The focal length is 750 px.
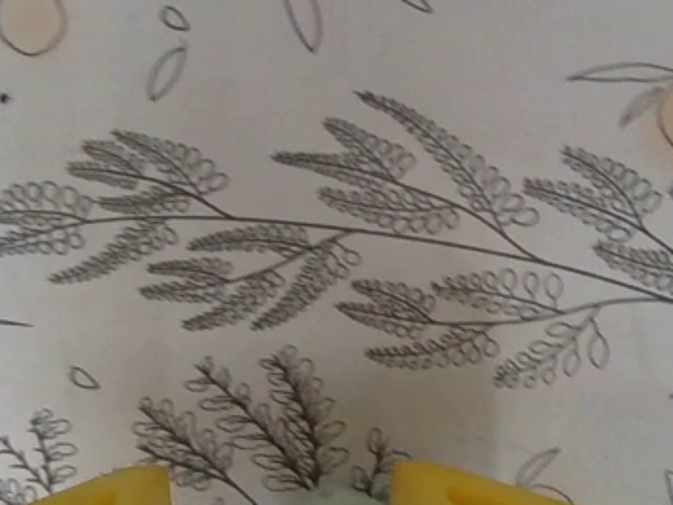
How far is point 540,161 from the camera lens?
10.2 centimetres

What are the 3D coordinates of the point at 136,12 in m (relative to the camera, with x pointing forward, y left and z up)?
(0.093, 0.026, 0.031)

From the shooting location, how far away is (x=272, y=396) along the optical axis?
0.345 feet

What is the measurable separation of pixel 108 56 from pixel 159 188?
0.018 m

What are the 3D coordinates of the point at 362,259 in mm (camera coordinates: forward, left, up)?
(103, -3, -1)

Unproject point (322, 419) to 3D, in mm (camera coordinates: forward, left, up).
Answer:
(107, 2, -23)

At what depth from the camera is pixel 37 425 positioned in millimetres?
103

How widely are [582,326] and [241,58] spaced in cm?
6.0

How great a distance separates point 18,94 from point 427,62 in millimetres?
54

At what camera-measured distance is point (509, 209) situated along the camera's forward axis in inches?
4.07

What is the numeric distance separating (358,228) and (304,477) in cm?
3.7

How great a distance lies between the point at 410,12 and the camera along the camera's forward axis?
9.7 cm

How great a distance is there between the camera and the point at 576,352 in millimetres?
108

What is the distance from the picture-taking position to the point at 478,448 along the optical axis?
0.361 ft

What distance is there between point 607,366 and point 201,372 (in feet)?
0.187

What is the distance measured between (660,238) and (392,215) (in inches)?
1.47

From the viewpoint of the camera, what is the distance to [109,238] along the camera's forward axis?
0.323 ft

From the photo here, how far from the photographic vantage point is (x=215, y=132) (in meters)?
0.097
